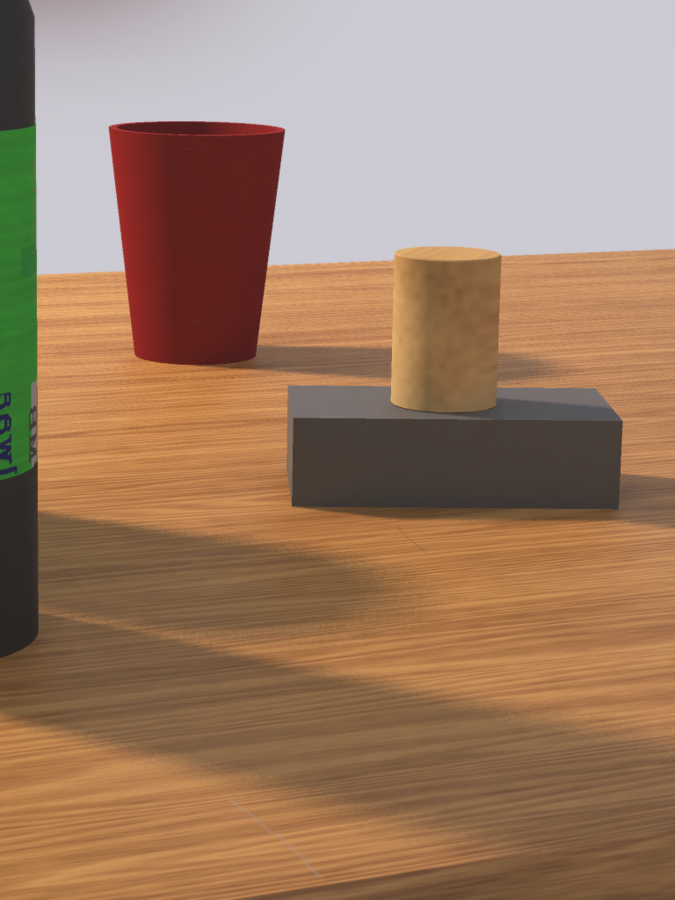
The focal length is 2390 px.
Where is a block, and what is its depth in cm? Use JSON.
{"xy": [453, 451], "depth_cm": 66.9}
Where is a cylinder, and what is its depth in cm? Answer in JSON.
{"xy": [446, 329], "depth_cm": 66.9}
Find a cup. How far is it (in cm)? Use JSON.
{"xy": [196, 235], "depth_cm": 86.9}
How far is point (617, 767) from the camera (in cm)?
46.4
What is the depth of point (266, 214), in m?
0.88
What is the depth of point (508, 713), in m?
0.50
